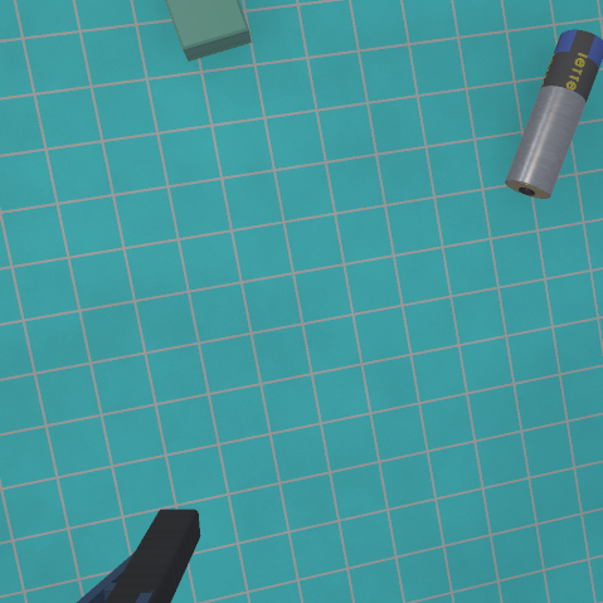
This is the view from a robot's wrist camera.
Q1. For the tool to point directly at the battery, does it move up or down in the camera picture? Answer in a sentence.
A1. To be aimed dead at the battery, I should move in my camera view up.

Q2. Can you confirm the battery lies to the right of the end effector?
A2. yes

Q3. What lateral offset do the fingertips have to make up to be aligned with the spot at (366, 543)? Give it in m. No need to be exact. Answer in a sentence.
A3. The sideways correction needed to align the end effector with the spot at (366, 543) is 0.02 m left.

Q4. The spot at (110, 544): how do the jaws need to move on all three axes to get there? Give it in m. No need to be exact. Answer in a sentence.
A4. My fingers reach the spot at (110, 544) once I move 0.13 m left, 0.09 m down and 0.11 m forward.

